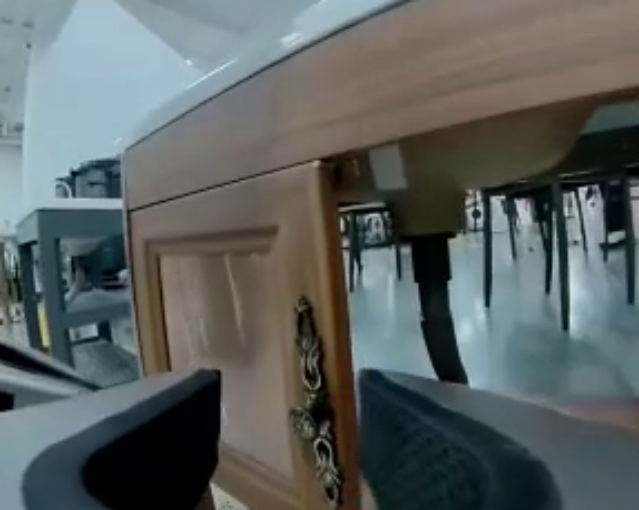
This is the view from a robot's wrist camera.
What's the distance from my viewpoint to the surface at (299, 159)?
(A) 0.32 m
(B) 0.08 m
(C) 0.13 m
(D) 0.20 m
D
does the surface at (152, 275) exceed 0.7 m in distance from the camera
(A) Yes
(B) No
B
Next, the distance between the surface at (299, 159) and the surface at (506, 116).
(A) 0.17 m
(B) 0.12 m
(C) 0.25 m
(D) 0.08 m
B
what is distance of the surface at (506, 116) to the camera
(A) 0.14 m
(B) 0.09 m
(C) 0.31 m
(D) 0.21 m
A
